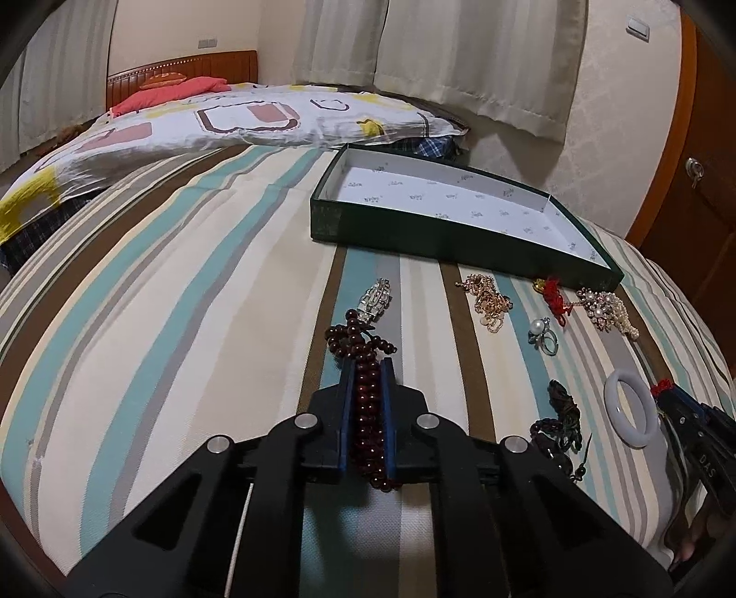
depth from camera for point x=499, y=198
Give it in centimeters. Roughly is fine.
38 centimeters
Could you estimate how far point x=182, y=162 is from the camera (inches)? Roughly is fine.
14 inches
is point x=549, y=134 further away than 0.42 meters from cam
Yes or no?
yes
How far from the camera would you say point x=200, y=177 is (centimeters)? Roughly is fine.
30 centimeters
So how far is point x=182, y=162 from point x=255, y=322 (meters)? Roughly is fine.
0.39 meters
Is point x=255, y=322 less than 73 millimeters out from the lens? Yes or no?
no
